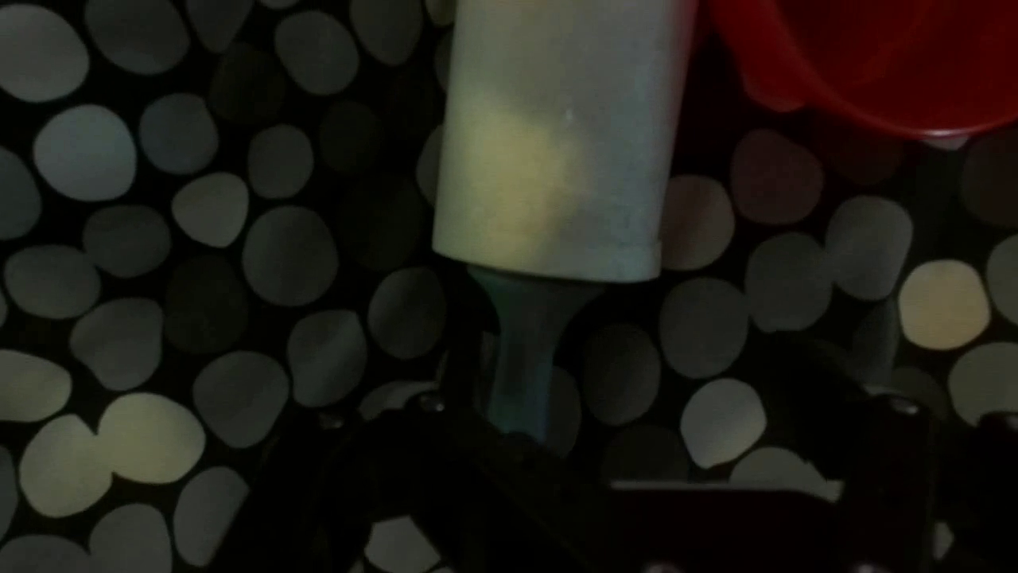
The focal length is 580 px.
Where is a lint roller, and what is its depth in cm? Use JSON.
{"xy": [557, 159], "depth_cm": 13.3}
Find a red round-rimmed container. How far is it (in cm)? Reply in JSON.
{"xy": [875, 63], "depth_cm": 16.1}
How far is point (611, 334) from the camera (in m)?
0.178
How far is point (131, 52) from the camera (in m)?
0.154
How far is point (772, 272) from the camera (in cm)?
17.8
